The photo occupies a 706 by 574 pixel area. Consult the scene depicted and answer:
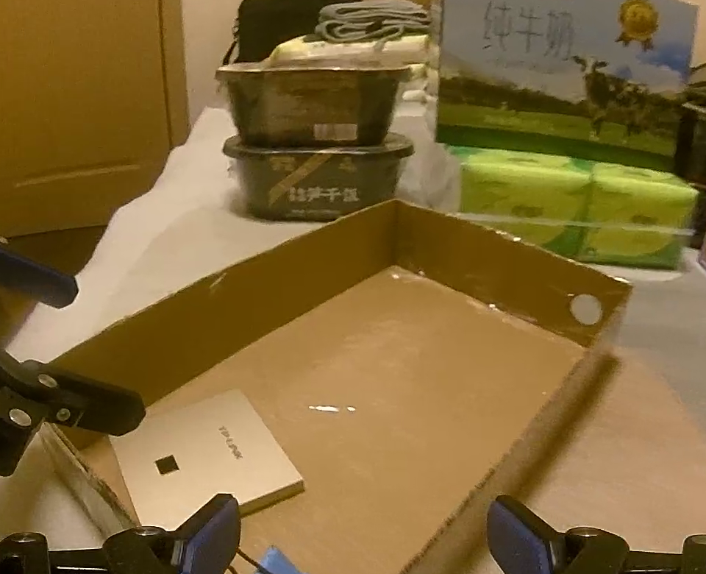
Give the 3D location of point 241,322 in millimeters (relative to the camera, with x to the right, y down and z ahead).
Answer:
(-76, 23, 370)

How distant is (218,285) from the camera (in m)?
0.345

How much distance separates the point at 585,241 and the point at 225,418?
1.282 feet

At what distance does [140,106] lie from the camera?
64.59 inches

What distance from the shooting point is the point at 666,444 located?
0.997 feet

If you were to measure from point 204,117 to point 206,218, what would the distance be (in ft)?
2.009

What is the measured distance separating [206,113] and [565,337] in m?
0.994

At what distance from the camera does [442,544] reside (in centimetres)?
18.7

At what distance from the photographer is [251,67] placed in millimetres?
555

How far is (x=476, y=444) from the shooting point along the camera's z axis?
0.994 ft

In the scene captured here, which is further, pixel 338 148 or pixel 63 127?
pixel 63 127

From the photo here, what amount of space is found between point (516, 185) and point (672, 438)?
0.270m

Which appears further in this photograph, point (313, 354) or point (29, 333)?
point (29, 333)

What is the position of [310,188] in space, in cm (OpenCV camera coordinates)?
(-4.5, -10.6, 57.8)

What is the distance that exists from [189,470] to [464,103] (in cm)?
42.3

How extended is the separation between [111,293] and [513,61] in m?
0.436

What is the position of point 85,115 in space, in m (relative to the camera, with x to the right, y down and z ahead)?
(-0.890, -0.607, 1.641)

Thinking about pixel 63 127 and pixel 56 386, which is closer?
pixel 56 386

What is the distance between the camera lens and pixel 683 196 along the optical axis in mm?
491

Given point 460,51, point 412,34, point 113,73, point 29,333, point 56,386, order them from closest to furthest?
point 56,386 → point 29,333 → point 460,51 → point 412,34 → point 113,73

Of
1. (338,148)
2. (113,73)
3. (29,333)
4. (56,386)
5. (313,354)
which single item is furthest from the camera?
(113,73)

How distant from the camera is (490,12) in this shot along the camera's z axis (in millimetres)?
474

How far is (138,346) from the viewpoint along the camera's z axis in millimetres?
306
